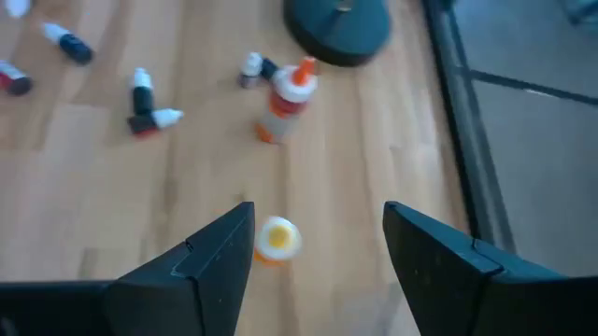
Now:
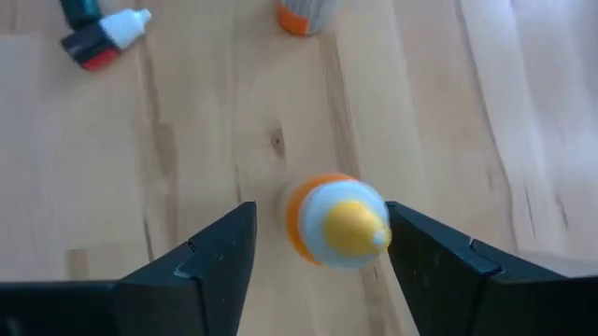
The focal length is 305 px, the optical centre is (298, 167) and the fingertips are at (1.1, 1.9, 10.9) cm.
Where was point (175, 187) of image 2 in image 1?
[171, 220]
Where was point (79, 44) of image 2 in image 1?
[137, 122]
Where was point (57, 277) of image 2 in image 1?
[68, 276]
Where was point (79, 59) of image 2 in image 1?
[135, 131]
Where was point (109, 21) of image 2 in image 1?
[156, 113]
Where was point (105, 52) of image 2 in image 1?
[150, 129]
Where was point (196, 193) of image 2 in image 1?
[185, 225]
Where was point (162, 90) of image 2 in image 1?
[177, 157]
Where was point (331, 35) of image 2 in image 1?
[285, 146]
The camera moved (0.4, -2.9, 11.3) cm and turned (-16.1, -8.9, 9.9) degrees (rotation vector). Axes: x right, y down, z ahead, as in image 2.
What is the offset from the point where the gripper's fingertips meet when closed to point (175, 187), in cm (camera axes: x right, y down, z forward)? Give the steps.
Same point in image 1: (171, 220)
Lens distortion: small
With the camera's turn undone = (171, 220) rotated by (16.1, 8.9, -9.9) degrees = (228, 149)
Parallax in x = 228 - 175 = 53 px
Pixels from centre = 228 - 298 = -70 px
Depth = (focal length · move right - pixels from centre · move ahead) / parallax = (305 · 0.4 - (-70) · 11.3) / 53 = (122 - (-791)) / 53 = 913 / 53 = 17.2 cm
Right of the camera = (x - centre x) · depth / focal length = (175 - 298) · 17.2 / 305 = -6.9 cm
Down from the camera = (y - centre y) · depth / focal length = (187 - 167) · 17.2 / 305 = 1.1 cm
From the fingertips = (right, down, depth) - fingertips = (-6.9, 1.1, 17.2) - (1.1, 1.9, 10.9) = (-8.0, -0.8, 6.3) cm
Between the fingers? no
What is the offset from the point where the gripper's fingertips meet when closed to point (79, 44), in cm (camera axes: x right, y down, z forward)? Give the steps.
Same point in image 1: (137, 122)
Lens distortion: small
With the camera's turn undone = (137, 122) rotated by (16.1, 8.9, -9.9) degrees = (172, 61)
Parallax in x = 172 - 79 = 93 px
Pixels from centre = 172 - 298 = -126 px
Depth = (focal length · move right - pixels from centre · move ahead) / parallax = (305 · 0.4 - (-126) · 11.3) / 93 = (122 - (-1423.8)) / 93 = 1545.8 / 93 = 16.6 cm
Right of the camera ≈ -12.1 cm
Down from the camera ≈ -6.8 cm
From the fingertips = (right, down, depth) - fingertips = (-12.1, -6.8, 16.6) - (1.1, 1.9, 10.9) = (-13.2, -8.7, 5.7) cm
Between the fingers? no
